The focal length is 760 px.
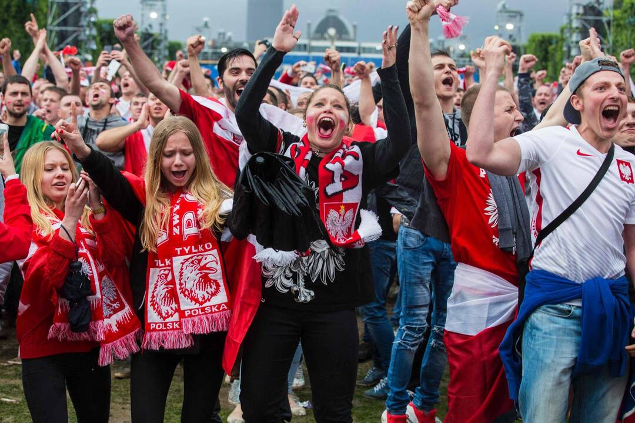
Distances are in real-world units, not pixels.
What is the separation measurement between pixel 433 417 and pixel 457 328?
3.92 ft

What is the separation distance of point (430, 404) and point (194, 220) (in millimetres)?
2090

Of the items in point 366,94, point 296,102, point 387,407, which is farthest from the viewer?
point 296,102

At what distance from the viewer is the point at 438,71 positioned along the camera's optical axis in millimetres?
5473

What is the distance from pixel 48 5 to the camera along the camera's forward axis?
80.9 feet

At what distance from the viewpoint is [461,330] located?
3.93m

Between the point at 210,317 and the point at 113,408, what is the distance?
1985 millimetres

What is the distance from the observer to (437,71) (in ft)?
18.0

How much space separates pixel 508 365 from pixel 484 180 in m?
0.97

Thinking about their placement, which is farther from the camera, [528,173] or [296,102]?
[296,102]

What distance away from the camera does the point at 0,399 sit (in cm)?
537

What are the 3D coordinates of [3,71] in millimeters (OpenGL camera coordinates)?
(-3750, 1669, -9125)

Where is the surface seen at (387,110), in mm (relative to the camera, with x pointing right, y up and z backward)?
(342, 494, -3721)

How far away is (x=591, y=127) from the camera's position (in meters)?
3.35

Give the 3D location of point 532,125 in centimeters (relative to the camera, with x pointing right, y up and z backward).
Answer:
(226, 90, -799)

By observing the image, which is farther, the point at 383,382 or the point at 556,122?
the point at 383,382

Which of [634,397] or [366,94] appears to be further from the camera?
[366,94]

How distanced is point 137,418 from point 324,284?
42.7 inches

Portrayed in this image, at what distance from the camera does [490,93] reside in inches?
125

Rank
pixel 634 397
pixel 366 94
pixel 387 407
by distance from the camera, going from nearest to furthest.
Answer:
1. pixel 634 397
2. pixel 387 407
3. pixel 366 94

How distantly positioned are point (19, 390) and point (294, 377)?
203 centimetres

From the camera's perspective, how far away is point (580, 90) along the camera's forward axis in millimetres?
3432

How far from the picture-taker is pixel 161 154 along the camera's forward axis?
392cm
